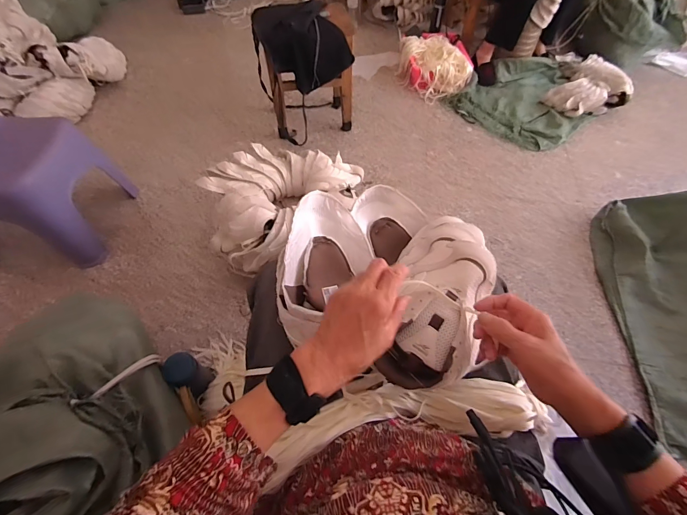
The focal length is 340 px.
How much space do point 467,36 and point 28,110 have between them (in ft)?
6.613

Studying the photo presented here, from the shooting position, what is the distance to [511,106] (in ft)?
4.988

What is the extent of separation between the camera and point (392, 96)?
1.589 metres

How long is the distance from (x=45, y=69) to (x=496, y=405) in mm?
1890

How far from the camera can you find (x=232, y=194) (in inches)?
37.82

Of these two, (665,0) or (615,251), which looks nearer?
(615,251)

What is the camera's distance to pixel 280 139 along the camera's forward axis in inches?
55.66

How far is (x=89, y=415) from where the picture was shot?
1.919ft

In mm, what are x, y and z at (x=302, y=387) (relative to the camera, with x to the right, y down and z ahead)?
(-36, 117, 317)

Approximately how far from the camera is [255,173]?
3.246 feet

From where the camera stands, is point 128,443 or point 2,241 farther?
point 2,241

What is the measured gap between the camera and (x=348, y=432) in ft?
1.524

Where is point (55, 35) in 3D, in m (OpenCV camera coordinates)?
(-1.270, -0.984, 1.509)

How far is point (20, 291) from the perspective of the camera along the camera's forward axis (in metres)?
1.023

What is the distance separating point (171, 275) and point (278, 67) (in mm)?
780

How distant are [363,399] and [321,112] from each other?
130.6 centimetres

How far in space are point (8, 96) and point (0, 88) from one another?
30 mm

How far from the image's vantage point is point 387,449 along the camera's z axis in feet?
1.350

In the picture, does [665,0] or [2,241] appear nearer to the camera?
[2,241]

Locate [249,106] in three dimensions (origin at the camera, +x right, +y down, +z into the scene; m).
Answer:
(-0.421, -0.681, 1.523)

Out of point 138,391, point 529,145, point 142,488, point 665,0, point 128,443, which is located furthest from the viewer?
point 665,0

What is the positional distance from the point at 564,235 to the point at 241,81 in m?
1.567

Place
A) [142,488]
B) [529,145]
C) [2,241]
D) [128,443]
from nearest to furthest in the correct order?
[142,488], [128,443], [2,241], [529,145]
